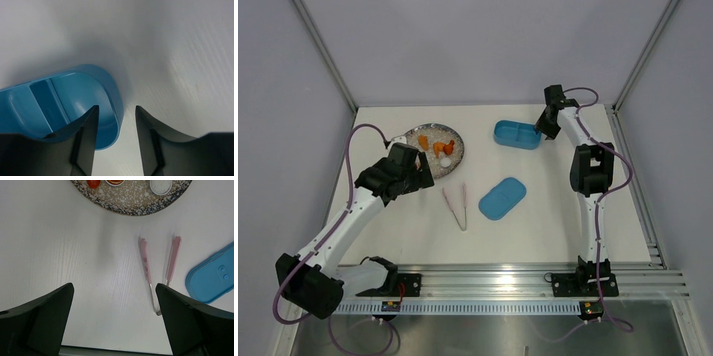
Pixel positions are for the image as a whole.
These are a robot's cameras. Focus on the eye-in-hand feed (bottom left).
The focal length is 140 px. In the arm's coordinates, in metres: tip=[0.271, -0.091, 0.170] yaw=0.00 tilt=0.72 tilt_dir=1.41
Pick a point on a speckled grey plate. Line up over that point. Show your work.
Speckled grey plate: at (135, 202)
Where the gripper would land: (105, 266)
Offset right in the picture ≈ 0.058 m
Offset up in the picture ≈ 0.131 m
Picture right, in the arm's axes = (cos(yaw), sin(yaw)) = (cos(0.00), sin(0.00)) = (1.000, 0.000)
Picture up, in the arm's axes = (-sin(yaw), cos(yaw)) = (0.000, 1.000)
Move = offset right × picture right + offset up × picture up = 0.058 × (1.000, 0.000) + 0.131 × (0.000, 1.000) = (0.058, 0.131) m
Target = tip + move = (0.271, -0.091) + (0.058, 0.131) = (0.329, 0.040) m
Distance to move = √(0.058² + 0.131²) = 0.143 m
Lined up before moving (within 0.02 m)? 0.143 ≥ 0.02, so no
